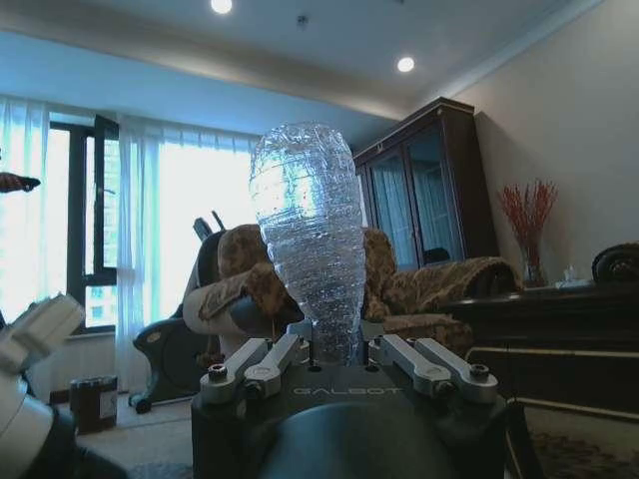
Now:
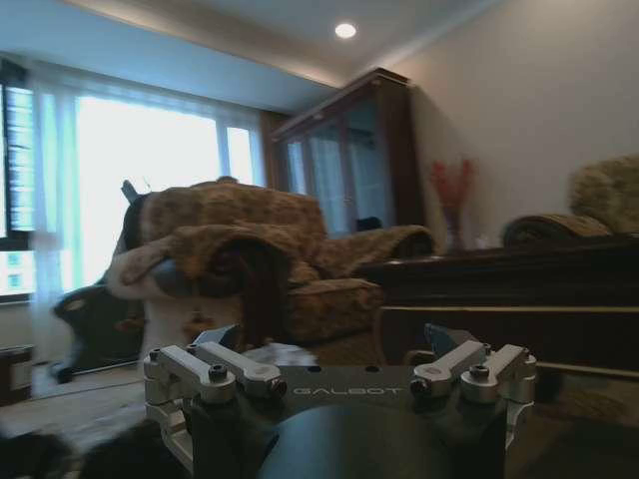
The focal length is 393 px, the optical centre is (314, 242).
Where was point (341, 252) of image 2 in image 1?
[413, 286]
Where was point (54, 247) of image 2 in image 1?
[135, 283]
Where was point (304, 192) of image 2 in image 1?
[367, 224]
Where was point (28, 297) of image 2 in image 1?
[110, 329]
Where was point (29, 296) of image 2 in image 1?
[111, 328]
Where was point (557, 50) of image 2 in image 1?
out of view
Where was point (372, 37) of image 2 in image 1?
[433, 68]
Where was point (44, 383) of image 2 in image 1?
[126, 413]
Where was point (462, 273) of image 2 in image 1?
[567, 313]
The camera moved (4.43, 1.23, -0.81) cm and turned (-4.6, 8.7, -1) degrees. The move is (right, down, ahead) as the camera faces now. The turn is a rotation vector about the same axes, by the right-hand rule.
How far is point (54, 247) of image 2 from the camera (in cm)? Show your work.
In image 1: (135, 283)
Lens distortion: small
Without the rotation = (135, 283) rotated by (4.6, -8.7, 1) degrees = (58, 249)
Parallax in x = 58 - 54 = 4 px, too small to triangulate
Estimated depth ~ 300.8 cm
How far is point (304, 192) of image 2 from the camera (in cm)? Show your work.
In image 1: (367, 224)
Lens distortion: small
Without the rotation = (367, 224) rotated by (4.6, -8.7, 1) degrees = (308, 193)
Parallax in x = 308 - 304 = 4 px, too small to triangulate
Estimated depth ~ 387.3 cm
